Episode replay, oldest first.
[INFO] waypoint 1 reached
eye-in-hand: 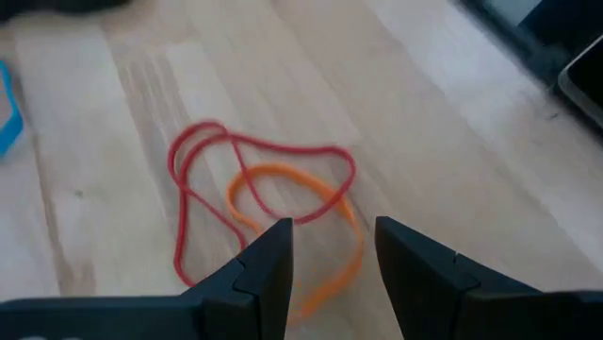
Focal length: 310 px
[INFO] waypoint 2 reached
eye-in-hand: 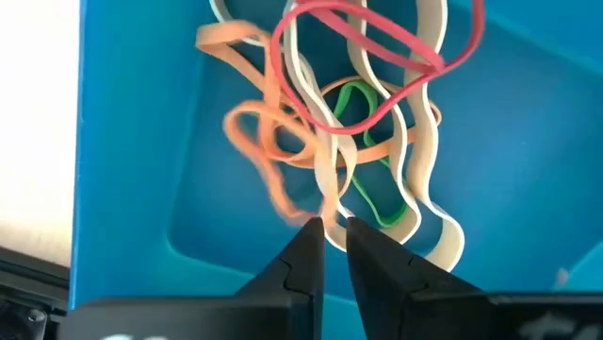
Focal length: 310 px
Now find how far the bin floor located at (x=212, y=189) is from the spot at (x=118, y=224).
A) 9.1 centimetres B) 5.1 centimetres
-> B) 5.1 centimetres
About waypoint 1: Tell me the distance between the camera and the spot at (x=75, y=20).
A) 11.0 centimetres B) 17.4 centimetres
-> B) 17.4 centimetres
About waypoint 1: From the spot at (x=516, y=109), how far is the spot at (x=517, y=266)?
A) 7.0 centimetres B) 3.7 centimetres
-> A) 7.0 centimetres
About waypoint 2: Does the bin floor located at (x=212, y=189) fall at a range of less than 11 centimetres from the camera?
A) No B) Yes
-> A) No
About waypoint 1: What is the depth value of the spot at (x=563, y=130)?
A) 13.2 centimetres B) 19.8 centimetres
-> A) 13.2 centimetres
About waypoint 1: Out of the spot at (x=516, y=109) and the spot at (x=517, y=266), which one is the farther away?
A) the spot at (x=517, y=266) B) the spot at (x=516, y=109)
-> B) the spot at (x=516, y=109)
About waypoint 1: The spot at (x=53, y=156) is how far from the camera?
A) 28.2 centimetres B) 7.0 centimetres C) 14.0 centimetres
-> C) 14.0 centimetres
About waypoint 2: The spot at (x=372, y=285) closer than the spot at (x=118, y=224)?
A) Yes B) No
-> A) Yes
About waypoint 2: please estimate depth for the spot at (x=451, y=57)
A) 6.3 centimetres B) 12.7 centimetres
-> B) 12.7 centimetres
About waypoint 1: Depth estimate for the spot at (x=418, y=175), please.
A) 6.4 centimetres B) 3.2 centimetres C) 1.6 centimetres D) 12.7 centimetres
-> D) 12.7 centimetres
